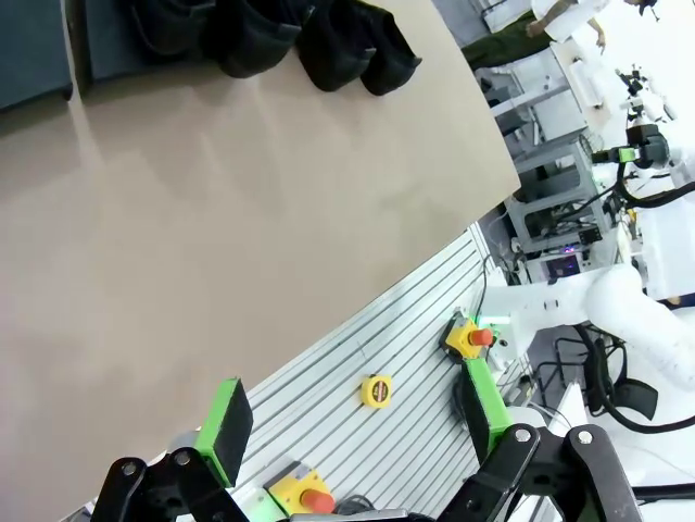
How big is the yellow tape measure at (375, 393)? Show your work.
Physical size: about 6.0 cm
Endpoints: (375, 375), (375, 408)
Apparent size = 408 - 375 = 33 px
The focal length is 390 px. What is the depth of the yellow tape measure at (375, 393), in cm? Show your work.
Distance = focal length * physical size / apparent size = 390 * 6.0 / 33 = 70.9 cm
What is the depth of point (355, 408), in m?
0.68
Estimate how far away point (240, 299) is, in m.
0.44
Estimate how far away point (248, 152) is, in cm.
47.4
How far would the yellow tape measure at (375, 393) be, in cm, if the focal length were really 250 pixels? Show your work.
Distance = focal length * physical size / apparent size = 250 * 6.0 / 33 = 45.5 cm
